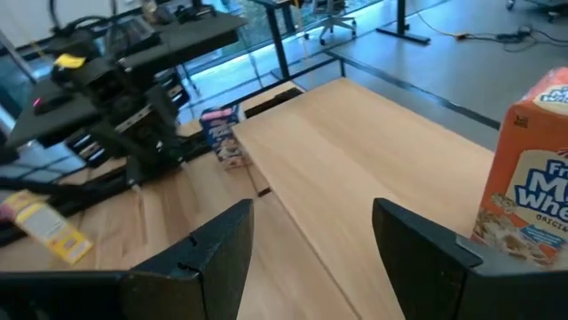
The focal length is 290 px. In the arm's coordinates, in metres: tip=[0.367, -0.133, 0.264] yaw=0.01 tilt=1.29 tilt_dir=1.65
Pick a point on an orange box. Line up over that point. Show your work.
Orange box: at (521, 223)
Spot straight below the gripper: below the picture
Offset right in the picture ≈ 0.108 m
Offset up in the picture ≈ 0.033 m
Picture right, in the arm's axes = (cos(yaw), sin(yaw)) = (cos(0.01), sin(0.01)) = (1.000, 0.010)
Picture up, in the arm's axes = (-sin(yaw), cos(yaw)) = (-0.010, 1.000)
Move = offset right · picture right + offset up · picture up = 0.108 · (1.000, 0.010) + 0.033 · (-0.010, 1.000) = (0.108, 0.034) m
Goal = tip + move = (0.367, -0.133) + (0.108, 0.034) = (0.475, -0.099) m
Distance to move = √(0.108² + 0.034²) = 0.113 m
Lined up before moving (within 0.02 m)? 0.113 ≥ 0.02, so no
